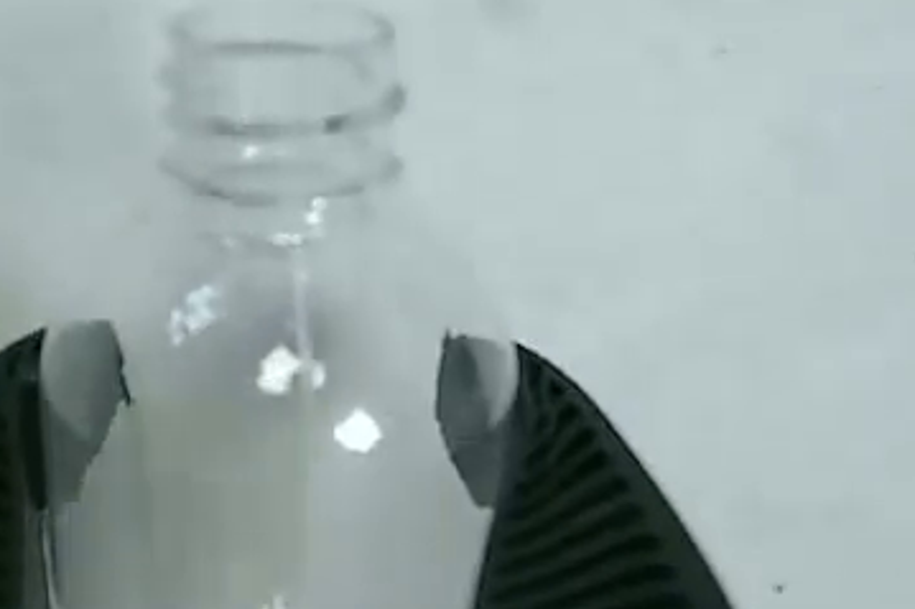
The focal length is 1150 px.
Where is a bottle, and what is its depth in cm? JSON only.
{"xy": [281, 416], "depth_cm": 13.6}
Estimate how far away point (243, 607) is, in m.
0.14
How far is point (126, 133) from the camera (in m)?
0.14
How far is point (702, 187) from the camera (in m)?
0.15
